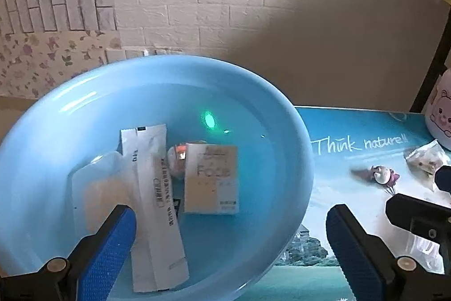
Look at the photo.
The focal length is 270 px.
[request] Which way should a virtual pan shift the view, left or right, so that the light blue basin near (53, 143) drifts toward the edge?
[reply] Right
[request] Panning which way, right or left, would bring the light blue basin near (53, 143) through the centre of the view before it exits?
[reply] Left
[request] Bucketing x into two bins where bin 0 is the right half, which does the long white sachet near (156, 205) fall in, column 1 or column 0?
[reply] Column 1
